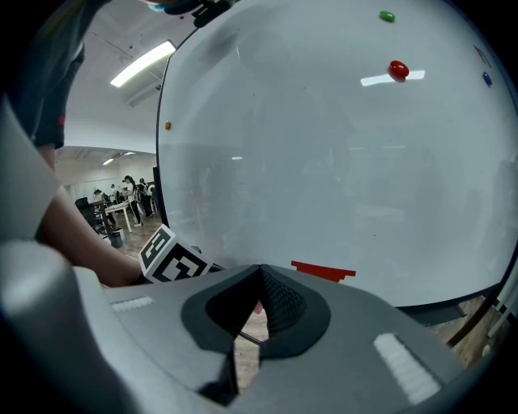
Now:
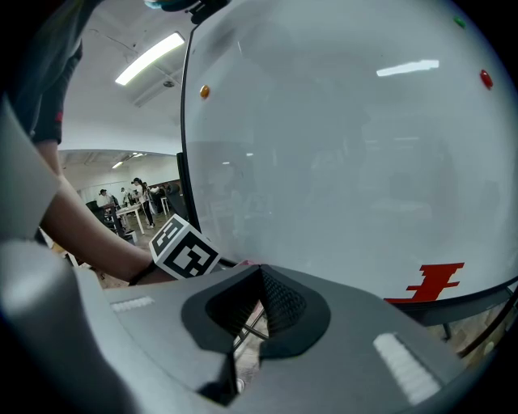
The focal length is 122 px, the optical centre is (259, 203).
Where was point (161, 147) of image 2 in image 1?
[152, 147]
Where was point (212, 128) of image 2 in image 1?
[171, 153]
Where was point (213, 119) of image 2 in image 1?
[171, 147]
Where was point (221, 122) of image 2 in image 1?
[175, 151]
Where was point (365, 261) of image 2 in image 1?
[247, 248]
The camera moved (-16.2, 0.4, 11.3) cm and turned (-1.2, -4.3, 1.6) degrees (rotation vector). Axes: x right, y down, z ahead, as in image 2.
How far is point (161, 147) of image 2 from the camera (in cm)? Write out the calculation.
Match in image 1: (152, 147)
Lens distortion: too large to triangulate
Estimated depth ~ 311.2 cm
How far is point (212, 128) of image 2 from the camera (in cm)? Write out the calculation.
Match in image 1: (171, 153)
Lens distortion: too large to triangulate
Estimated depth ~ 23.1 cm
